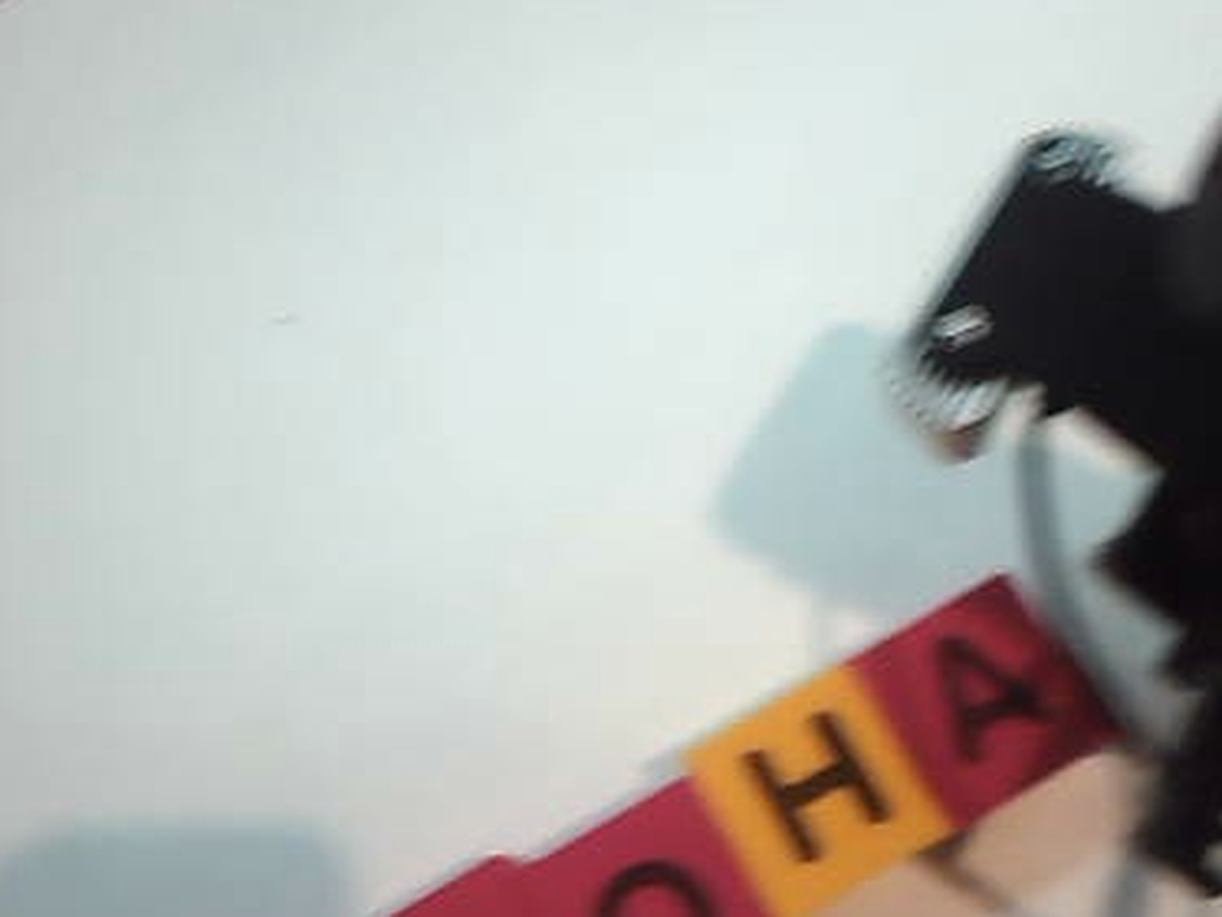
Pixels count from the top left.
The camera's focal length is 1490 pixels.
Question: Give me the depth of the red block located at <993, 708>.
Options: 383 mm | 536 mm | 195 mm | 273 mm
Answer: 383 mm

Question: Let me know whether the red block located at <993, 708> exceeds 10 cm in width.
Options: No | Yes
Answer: No

